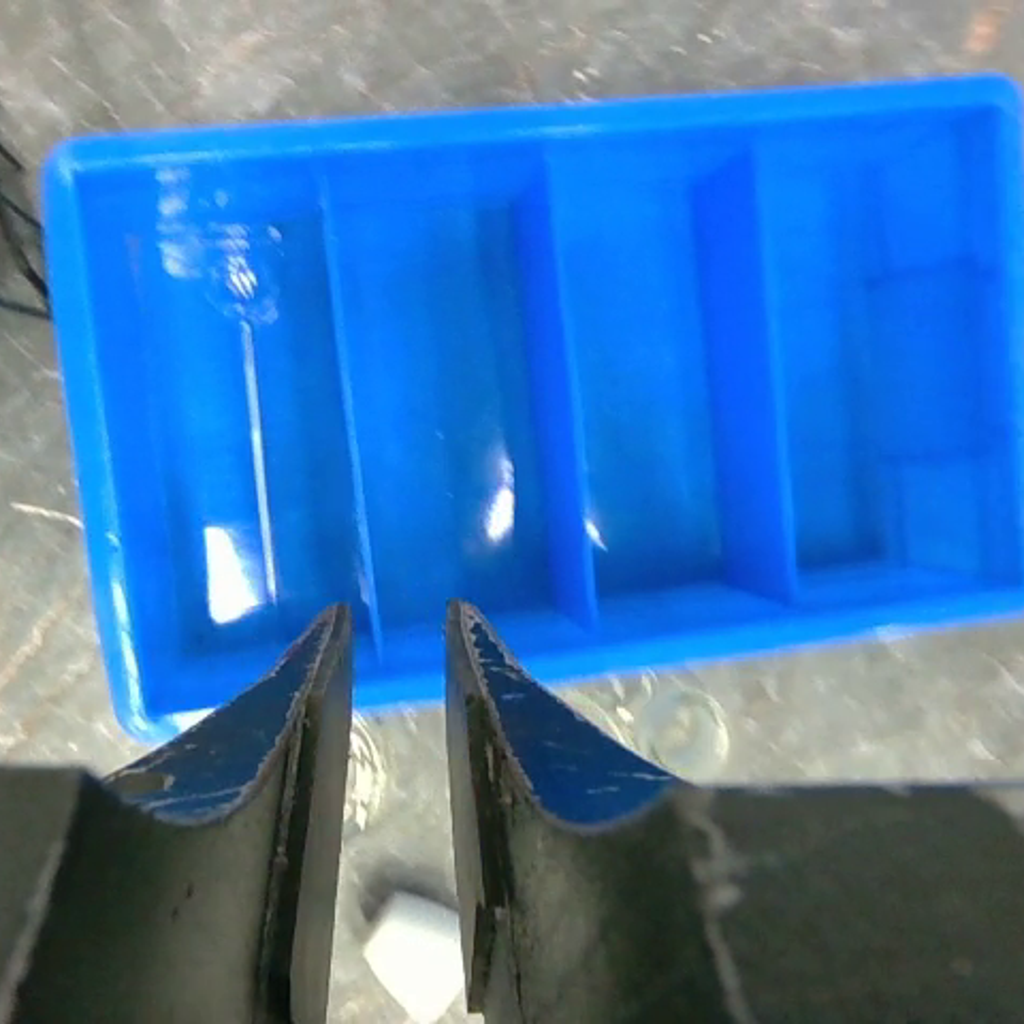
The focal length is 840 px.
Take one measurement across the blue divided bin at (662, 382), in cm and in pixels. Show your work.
True size ≈ 19.3 cm
Edge pixels: (529, 109), (583, 674)
Apparent size = sqrt((583 - 529)^2 + (674 - 109)^2) = 568 px
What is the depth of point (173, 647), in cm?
32.7
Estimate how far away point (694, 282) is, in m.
0.371
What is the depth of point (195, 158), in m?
0.267
